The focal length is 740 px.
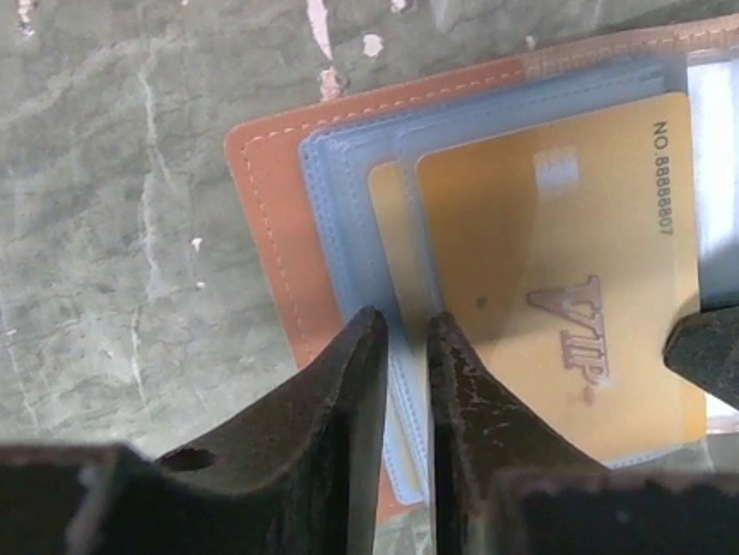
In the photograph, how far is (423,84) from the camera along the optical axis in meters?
0.137

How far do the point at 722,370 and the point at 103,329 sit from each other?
12.9 centimetres

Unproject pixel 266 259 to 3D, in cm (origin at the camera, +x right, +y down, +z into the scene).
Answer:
(-2.1, -0.4, 15.4)

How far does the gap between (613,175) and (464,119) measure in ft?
0.105

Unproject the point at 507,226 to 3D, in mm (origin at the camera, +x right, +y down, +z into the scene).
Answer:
(28, -10, 146)

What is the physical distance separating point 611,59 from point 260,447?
10.3cm

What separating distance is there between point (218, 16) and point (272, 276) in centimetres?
5.3

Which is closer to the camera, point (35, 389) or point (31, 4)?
point (31, 4)

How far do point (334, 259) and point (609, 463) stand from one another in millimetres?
88

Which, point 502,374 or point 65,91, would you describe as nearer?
point 65,91

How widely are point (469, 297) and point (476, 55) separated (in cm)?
4.8

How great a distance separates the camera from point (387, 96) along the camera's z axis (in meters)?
0.137

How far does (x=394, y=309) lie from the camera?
15.4 centimetres

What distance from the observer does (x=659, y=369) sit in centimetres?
16.3

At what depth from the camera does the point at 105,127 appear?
138 mm

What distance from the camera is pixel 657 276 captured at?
0.499ft

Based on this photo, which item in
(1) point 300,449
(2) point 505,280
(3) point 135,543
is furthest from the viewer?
(2) point 505,280

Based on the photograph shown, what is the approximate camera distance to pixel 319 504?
0.068 m

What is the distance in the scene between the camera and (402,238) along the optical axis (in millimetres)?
147

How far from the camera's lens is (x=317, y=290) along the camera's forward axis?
15.8cm

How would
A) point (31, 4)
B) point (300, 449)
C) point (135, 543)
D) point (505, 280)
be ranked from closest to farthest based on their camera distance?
point (135, 543) < point (300, 449) < point (31, 4) < point (505, 280)

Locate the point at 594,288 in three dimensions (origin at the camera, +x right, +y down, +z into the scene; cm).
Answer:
(4.8, 0.2, 15.3)
